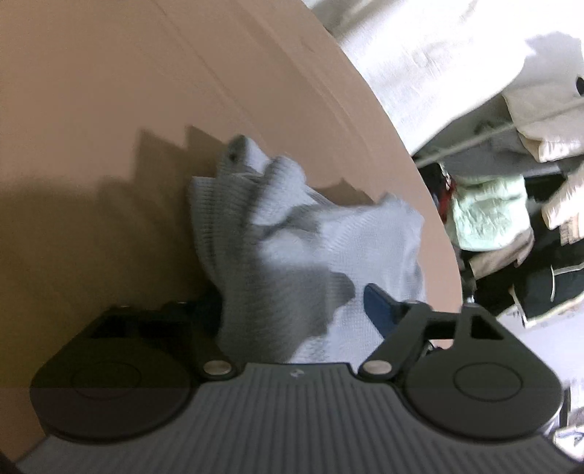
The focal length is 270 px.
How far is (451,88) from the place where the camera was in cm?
62.5

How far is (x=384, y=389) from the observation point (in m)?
0.055

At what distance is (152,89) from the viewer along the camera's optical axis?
0.142m

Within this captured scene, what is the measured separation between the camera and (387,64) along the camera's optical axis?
1.935 ft

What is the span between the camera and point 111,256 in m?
0.101

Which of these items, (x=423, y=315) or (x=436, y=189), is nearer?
(x=423, y=315)

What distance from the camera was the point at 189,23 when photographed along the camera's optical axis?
188 millimetres

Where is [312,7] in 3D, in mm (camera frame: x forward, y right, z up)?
(528, 45, 606)

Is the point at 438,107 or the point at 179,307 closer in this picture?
the point at 179,307

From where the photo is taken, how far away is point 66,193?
90 mm

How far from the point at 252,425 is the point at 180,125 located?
0.551ft

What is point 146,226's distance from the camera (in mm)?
120

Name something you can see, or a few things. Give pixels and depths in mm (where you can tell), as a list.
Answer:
- tan table (110, 109): 116 mm
- light blue knit cloth (292, 233)
- white sheet (438, 66): 579 mm

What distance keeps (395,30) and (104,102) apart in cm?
69.7

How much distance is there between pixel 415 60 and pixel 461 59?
0.523ft

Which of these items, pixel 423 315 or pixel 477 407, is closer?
pixel 477 407

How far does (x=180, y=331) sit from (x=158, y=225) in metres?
0.066

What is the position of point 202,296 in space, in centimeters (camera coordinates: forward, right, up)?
(12.2, -4.4, -2.9)
